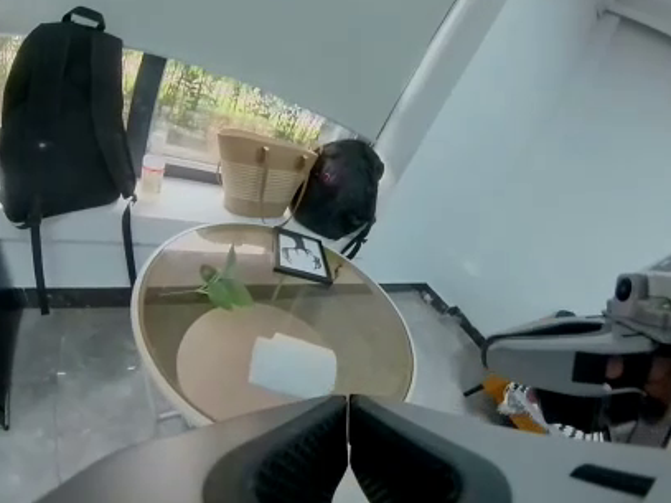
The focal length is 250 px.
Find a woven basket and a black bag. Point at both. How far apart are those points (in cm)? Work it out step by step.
Woven basket: at (261, 169), depth ≈ 78.9 cm
Black bag: at (340, 185), depth ≈ 88.3 cm
Gap in the image plane ≈ 27.0 cm
Depth gap = 88.3 - 78.9 = 9.4 cm
Straight-line distance = sqrt(gap in the image plane^2 + depth gap^2) = sqrt(27.0^2 + 9.4^2) = 28.6 cm
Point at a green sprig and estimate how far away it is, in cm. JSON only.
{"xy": [221, 287], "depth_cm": 43.6}
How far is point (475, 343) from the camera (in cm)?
188.6
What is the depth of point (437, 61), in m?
0.921
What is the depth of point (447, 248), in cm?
187.7
